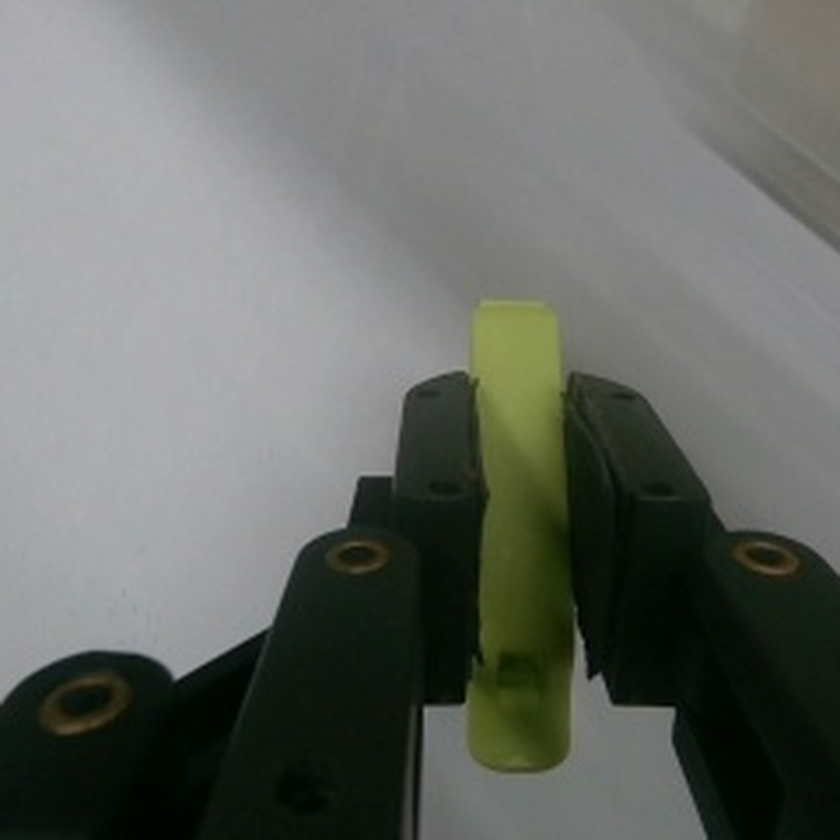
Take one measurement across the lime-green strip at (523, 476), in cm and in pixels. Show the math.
Real span ≈ 5.9 cm
Endpoints: (520, 771), (525, 302)
Apparent span = √((525 - 520)² + (771 - 302)²) = 469 px
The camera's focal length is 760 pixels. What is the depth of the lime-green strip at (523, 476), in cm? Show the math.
Depth = focal length × real span / apparent span = 760 × 5.9 / 469 = 9.6 cm
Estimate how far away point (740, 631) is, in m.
0.06
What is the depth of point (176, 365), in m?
0.15
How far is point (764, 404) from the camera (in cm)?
14.9
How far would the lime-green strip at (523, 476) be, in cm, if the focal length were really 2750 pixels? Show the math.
Depth = focal length × real span / apparent span = 2750 × 5.9 / 469 = 34.6 cm
